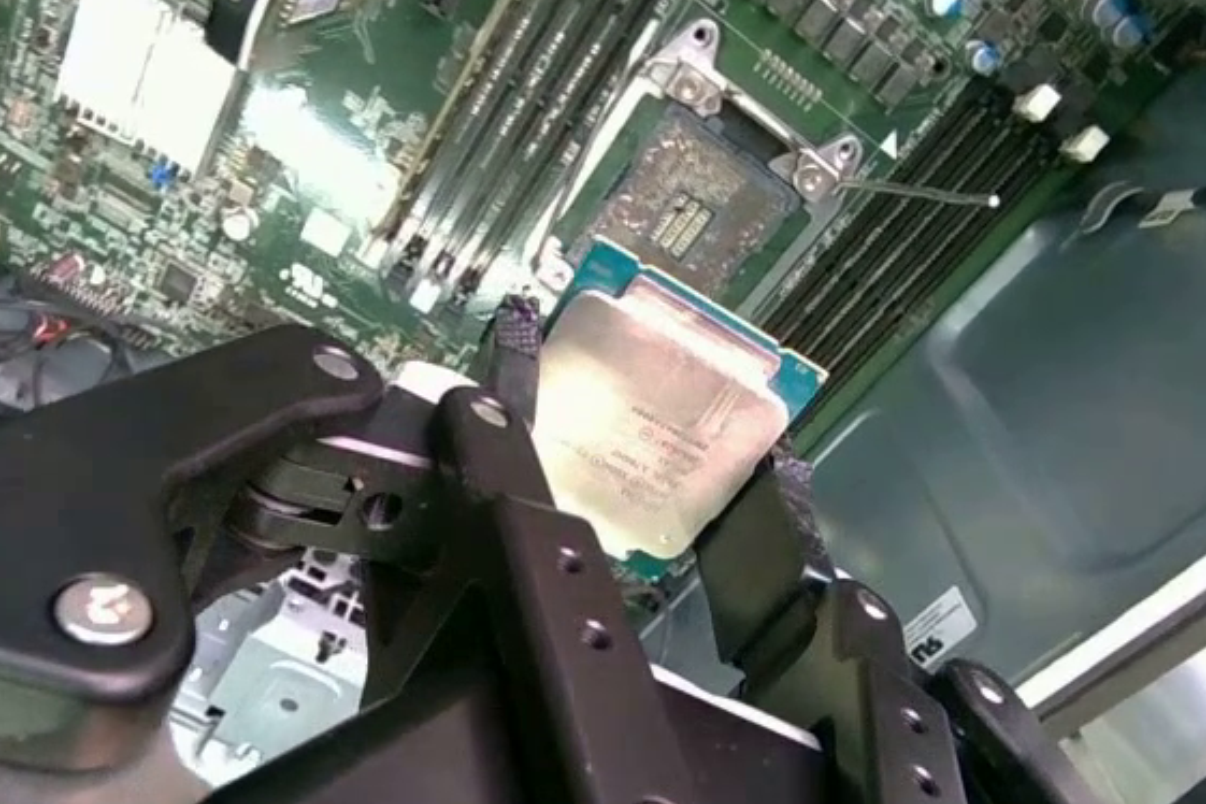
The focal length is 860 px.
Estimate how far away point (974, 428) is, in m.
0.249
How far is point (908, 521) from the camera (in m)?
0.253
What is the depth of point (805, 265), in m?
0.279
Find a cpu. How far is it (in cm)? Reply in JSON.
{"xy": [671, 407], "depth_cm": 14.1}
